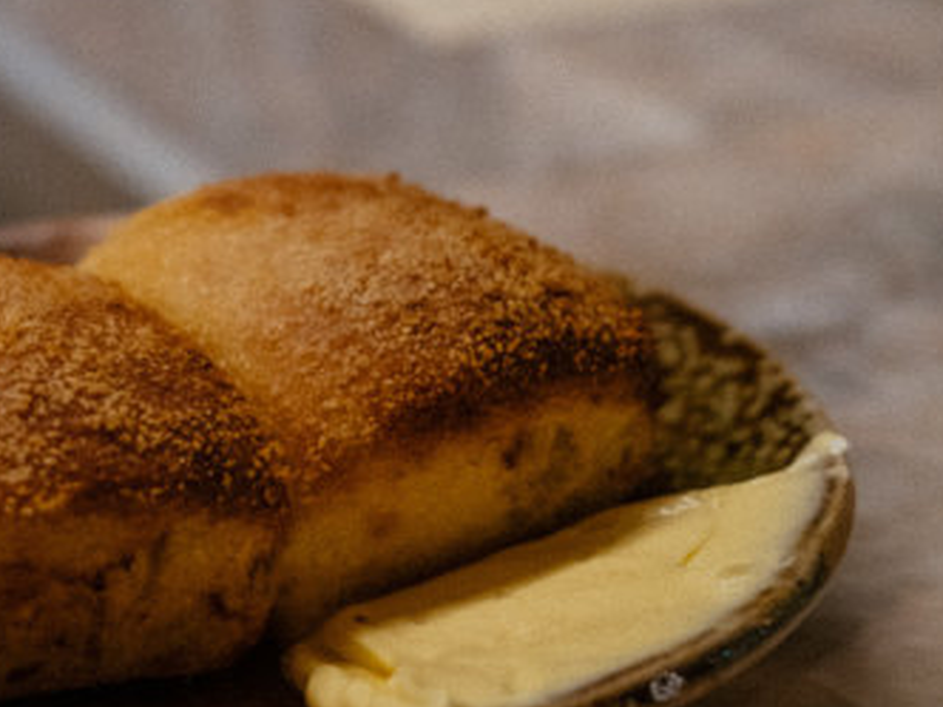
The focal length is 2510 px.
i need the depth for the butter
33.3 centimeters

